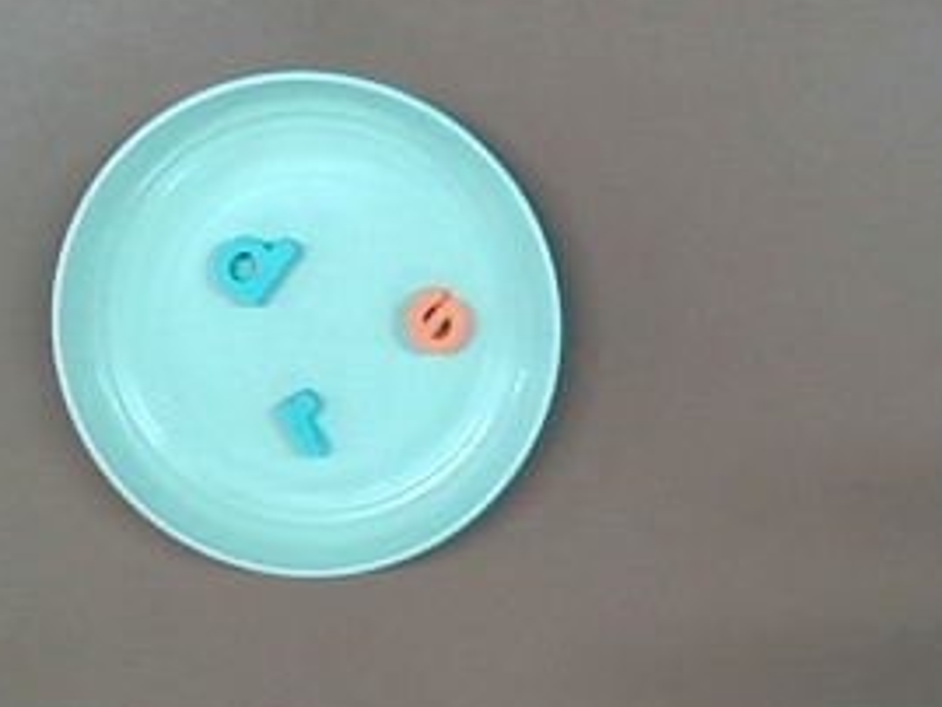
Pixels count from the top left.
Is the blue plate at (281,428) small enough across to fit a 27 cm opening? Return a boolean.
true
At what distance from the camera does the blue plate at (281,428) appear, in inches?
22 in
